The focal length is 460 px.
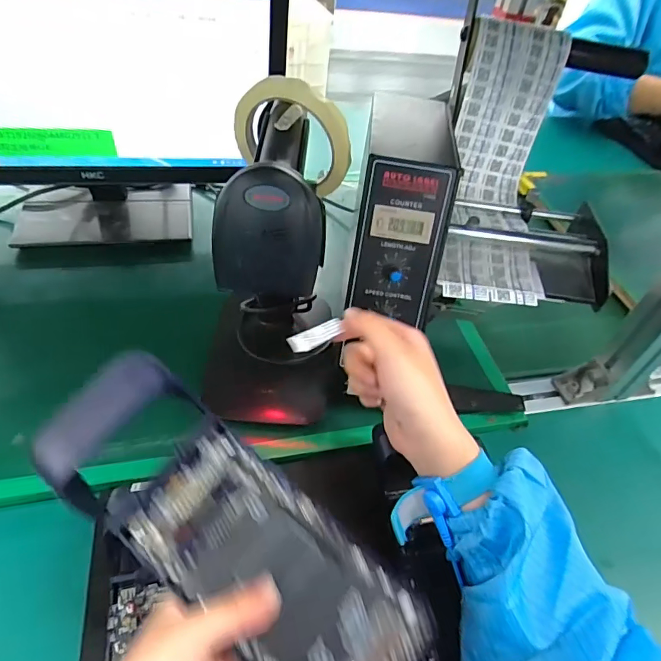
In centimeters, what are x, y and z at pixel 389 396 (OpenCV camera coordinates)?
(3.9, 4.4, 30.7)

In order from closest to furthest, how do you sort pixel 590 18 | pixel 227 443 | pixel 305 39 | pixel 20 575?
pixel 227 443 → pixel 20 575 → pixel 590 18 → pixel 305 39

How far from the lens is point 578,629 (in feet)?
0.864

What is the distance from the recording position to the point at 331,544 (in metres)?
0.251

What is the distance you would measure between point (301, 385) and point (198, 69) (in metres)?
0.340

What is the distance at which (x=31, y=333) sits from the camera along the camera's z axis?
1.659 ft

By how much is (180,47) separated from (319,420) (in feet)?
1.280

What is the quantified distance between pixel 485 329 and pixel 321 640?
1.800 feet

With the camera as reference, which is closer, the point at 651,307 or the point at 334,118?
the point at 334,118

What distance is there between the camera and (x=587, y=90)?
1.034 meters

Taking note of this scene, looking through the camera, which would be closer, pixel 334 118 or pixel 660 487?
pixel 334 118

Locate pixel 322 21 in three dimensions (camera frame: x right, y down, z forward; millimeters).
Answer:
(-22, -821, 1239)

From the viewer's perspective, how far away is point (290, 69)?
1323 millimetres

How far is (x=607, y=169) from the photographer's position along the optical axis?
120.8 centimetres

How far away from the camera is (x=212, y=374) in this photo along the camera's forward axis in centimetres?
47.3

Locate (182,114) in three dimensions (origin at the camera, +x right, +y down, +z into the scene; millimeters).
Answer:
(-163, -237, 514)

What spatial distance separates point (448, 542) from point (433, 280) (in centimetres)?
19.9

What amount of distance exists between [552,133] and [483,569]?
139.4 cm

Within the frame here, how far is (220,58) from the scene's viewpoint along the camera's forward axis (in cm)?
47.3

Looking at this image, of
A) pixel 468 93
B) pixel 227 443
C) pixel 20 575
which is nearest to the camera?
pixel 227 443

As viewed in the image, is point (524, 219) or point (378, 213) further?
point (524, 219)

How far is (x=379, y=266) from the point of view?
1.255 ft

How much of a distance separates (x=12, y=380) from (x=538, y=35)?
58.7cm
